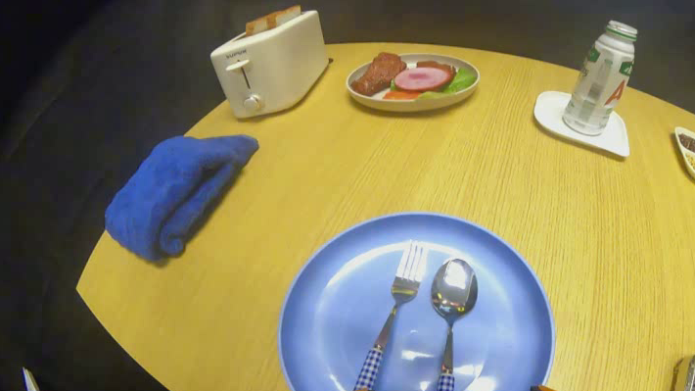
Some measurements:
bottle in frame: yes
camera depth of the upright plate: not in this picture
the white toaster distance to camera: 44.1 cm
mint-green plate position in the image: not found
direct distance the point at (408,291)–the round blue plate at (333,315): 6.5 cm
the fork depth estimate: 23.4 cm
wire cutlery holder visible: no
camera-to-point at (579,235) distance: 24.5 cm
